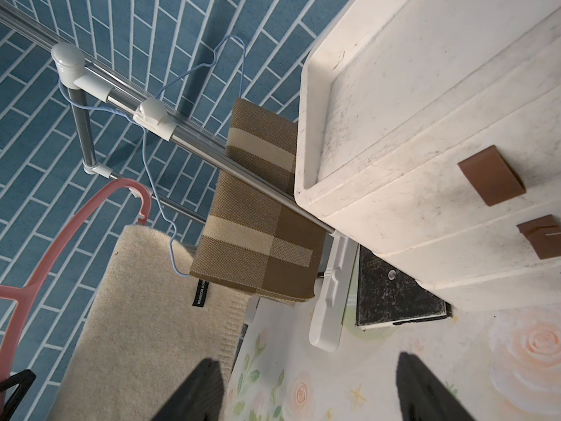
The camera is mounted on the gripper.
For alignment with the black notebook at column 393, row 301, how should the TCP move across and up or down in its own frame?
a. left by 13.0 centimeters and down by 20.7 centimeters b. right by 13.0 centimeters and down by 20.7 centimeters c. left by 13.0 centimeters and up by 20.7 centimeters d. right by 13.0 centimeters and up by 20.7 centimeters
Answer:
b
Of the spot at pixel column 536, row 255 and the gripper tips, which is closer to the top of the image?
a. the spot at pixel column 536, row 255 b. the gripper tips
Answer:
a
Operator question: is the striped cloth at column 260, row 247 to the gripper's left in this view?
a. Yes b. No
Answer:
a
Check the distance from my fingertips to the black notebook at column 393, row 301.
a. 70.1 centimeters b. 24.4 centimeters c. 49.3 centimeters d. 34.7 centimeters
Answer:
d
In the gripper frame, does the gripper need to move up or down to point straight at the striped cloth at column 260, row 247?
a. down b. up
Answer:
a
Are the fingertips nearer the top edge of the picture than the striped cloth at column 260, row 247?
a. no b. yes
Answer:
a
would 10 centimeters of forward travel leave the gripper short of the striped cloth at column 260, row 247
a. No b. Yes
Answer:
b
